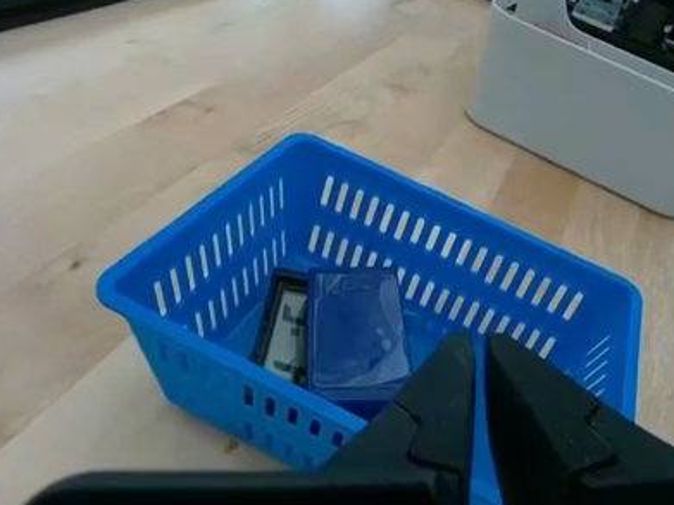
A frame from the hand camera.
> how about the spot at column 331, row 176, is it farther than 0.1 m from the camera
yes
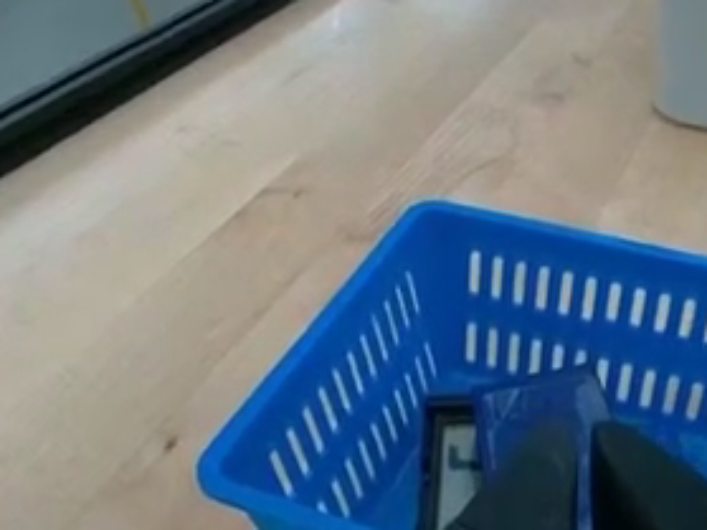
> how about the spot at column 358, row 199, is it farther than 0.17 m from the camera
yes
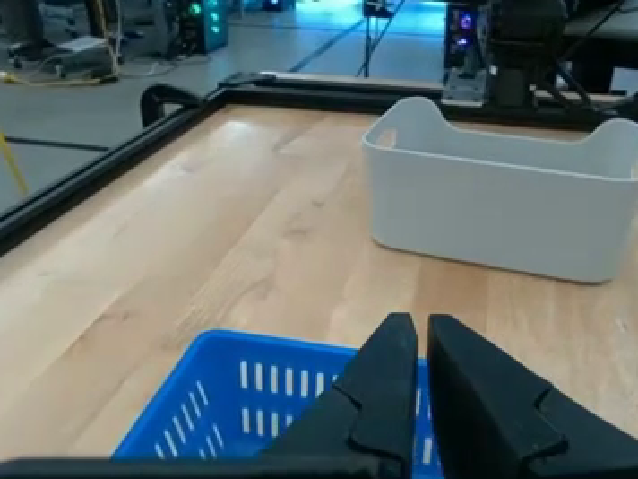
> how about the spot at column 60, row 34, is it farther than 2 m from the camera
yes
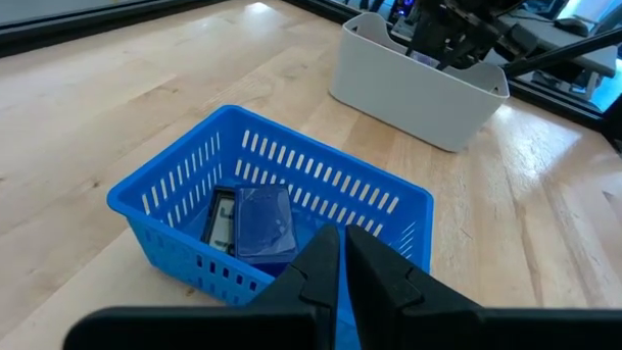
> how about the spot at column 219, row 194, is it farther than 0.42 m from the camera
no
